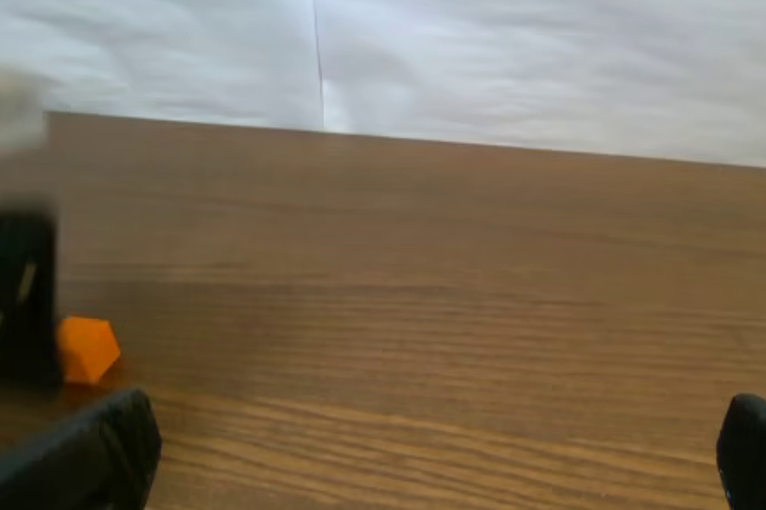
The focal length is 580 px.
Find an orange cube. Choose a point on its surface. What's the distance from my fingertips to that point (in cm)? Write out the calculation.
Where the fingertips would meet: at (438, 425), depth: about 9.9 cm
Orange cube: at (87, 340), depth: about 32.7 cm
Forward = object depth - fingertip depth = 32.7 - 9.9 = 22.8 cm
Right of the fingertips: about -19.8 cm
Down from the fingertips: about 2.3 cm
Distance = sqrt(forward^2 + right^2 + down^2) = sqrt(22.8^2 + (-19.8)^2 + 2.3^2) = 30.3 cm
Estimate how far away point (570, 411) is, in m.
0.32
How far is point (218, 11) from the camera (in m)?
0.60
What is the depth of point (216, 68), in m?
0.64
